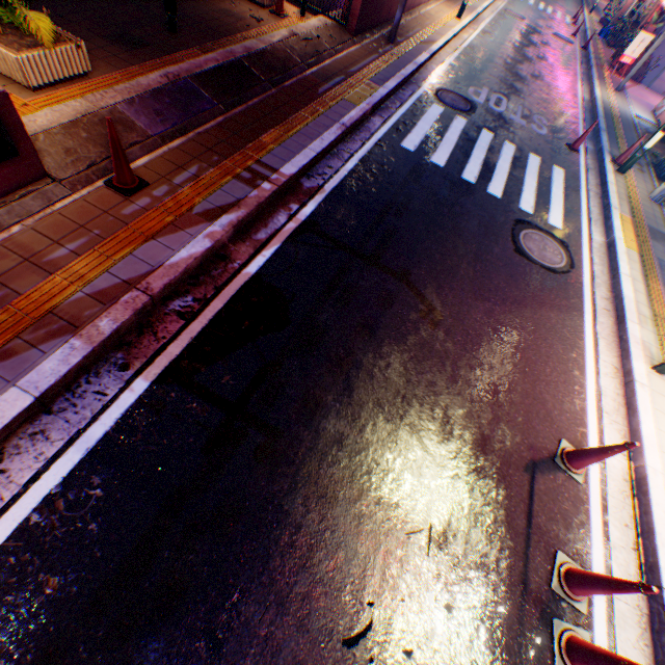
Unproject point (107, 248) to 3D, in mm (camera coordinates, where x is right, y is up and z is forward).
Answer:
(-2618, 973, 3869)

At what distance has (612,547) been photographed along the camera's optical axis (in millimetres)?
3746

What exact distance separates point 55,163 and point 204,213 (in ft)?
6.04

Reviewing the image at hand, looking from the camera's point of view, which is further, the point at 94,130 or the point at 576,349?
the point at 576,349

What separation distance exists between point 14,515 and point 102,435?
0.77 m

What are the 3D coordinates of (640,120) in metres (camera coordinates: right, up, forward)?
(12.63, 8.71, 13.63)

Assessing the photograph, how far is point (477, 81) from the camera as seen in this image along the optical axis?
37.6 feet

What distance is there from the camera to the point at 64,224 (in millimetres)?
3908

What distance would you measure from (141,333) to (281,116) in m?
5.17

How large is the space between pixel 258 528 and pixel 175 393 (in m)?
1.55

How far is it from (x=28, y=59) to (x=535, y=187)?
9.79 metres

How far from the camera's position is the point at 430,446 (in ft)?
12.6

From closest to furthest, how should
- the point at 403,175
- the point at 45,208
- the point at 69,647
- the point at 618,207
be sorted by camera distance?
the point at 69,647
the point at 45,208
the point at 403,175
the point at 618,207

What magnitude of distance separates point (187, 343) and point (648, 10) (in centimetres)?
3258

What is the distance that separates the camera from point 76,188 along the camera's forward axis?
13.9 feet

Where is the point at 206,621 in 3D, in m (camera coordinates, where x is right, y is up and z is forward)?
(-0.98, -2.25, 2.58)

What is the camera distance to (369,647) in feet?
9.02

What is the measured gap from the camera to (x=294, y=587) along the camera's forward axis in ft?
9.29

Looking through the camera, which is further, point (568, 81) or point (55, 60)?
point (568, 81)

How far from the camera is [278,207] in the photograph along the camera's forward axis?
17.5ft

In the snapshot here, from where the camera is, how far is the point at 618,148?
35.5 feet

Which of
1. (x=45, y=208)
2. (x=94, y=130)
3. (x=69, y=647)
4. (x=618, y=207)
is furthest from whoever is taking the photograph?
(x=618, y=207)

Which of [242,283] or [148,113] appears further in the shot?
[148,113]
